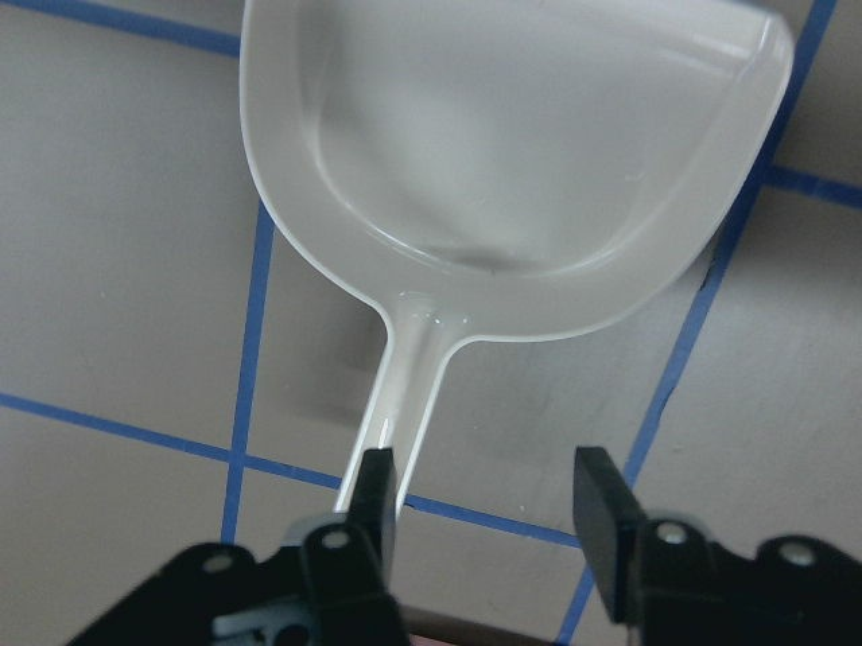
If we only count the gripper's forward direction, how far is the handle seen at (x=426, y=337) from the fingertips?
Approx. 0.13 m.
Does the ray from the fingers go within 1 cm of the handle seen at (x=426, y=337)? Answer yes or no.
No.
